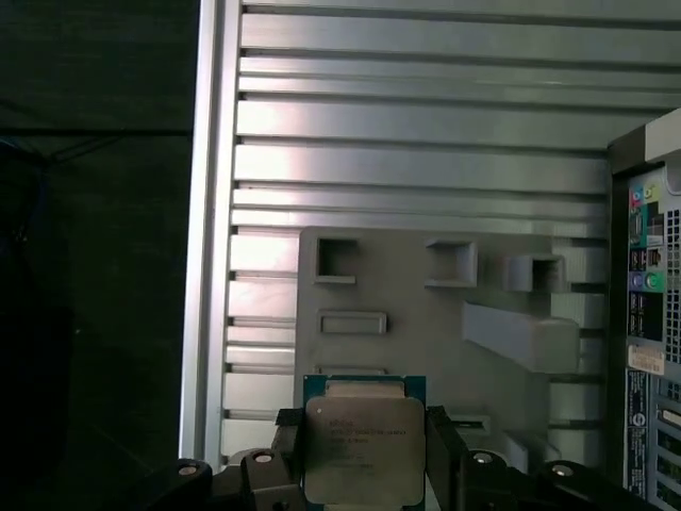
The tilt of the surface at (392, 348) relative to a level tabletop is 1 degree.
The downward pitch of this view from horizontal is 87 degrees.
